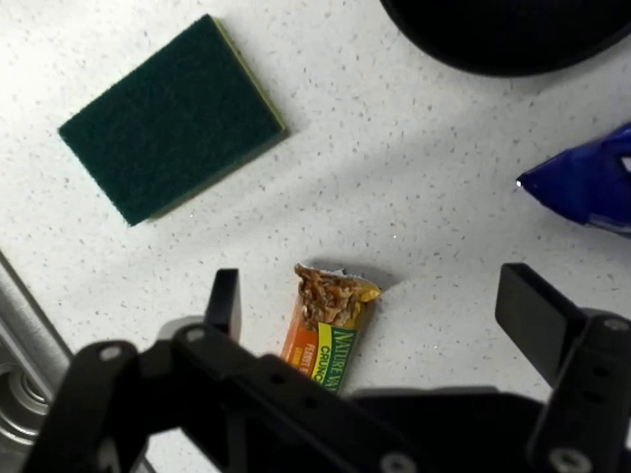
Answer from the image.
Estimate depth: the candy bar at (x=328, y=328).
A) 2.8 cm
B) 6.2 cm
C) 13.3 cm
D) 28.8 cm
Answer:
D) 28.8 cm
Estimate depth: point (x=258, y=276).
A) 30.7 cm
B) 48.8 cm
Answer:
A) 30.7 cm
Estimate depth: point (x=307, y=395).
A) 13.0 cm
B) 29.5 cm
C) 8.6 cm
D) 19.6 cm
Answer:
C) 8.6 cm
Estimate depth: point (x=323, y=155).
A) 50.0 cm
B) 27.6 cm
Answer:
B) 27.6 cm
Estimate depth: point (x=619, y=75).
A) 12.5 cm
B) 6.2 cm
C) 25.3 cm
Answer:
C) 25.3 cm
